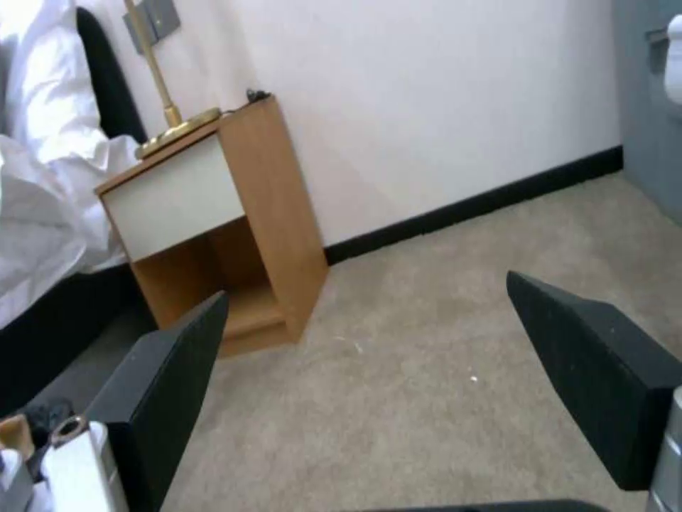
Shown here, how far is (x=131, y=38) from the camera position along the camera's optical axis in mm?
1060

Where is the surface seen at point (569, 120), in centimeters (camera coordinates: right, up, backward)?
(56.7, 24.5, -86.3)

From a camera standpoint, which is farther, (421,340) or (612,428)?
(421,340)

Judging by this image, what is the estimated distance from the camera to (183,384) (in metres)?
0.096

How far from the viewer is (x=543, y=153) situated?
901 mm

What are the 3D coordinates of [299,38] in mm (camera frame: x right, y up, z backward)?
(-112, 436, -950)

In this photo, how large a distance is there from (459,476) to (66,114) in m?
1.160

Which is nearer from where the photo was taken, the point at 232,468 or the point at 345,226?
the point at 232,468

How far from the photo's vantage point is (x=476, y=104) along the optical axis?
90.1 centimetres

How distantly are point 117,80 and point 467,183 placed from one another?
109.0 cm

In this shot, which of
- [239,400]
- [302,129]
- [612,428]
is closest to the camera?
[612,428]

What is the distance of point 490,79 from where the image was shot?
87.4 centimetres

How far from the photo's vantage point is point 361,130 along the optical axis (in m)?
0.990

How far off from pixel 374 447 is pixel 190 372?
504mm

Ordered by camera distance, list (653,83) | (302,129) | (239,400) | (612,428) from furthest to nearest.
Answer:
(302,129)
(239,400)
(653,83)
(612,428)

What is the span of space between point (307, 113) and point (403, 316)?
0.525 meters

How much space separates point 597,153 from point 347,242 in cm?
68.4

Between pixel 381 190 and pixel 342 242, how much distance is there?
18.0cm

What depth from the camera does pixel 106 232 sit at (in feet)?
2.834

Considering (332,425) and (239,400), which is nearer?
(332,425)

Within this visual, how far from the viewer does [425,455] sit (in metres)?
0.505

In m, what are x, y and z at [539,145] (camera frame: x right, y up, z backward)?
(0.512, 0.206, -0.897)

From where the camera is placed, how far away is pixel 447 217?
101.0cm
